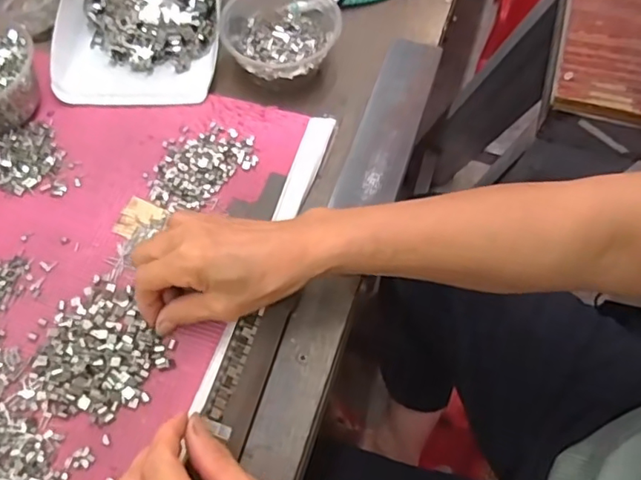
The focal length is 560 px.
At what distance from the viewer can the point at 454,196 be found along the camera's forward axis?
0.39m

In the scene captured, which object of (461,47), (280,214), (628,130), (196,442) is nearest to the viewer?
(196,442)

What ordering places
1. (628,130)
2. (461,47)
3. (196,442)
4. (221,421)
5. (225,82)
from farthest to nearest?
(461,47)
(628,130)
(225,82)
(221,421)
(196,442)

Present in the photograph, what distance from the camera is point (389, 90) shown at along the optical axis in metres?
0.51

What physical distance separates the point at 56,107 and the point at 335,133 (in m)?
0.25

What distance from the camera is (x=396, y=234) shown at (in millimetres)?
370

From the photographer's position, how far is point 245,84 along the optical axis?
510mm

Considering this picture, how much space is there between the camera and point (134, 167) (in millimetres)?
465

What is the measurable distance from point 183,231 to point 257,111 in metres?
0.17

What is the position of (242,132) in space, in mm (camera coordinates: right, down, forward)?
(-69, -93, 479)

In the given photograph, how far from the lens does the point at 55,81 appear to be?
1.594ft

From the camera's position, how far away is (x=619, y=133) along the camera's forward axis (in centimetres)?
57.9

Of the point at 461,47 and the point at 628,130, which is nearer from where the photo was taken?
the point at 628,130

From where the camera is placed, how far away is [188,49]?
0.52 m

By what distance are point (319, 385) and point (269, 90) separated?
26.9 cm

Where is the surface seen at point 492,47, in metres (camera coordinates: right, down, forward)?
(0.417, -0.473, 1.404)

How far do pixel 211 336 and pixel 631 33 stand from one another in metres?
0.53

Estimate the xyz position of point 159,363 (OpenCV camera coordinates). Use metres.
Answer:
(-0.113, 0.085, 0.387)

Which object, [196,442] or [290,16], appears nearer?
[196,442]

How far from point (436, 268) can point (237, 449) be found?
17.6 cm

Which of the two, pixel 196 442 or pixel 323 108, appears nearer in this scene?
pixel 196 442

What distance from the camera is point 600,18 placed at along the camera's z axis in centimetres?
61.3

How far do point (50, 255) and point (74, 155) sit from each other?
96mm
